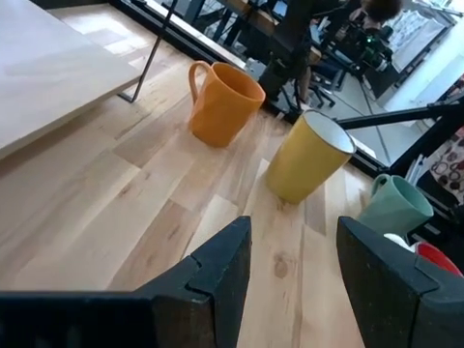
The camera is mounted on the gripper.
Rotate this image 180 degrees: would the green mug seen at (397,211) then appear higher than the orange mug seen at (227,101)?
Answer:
yes
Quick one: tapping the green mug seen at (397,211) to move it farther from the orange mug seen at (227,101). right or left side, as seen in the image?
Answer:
left
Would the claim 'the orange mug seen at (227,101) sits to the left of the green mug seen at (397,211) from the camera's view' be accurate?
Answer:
yes
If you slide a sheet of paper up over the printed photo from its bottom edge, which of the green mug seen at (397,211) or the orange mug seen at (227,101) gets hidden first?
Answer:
the green mug
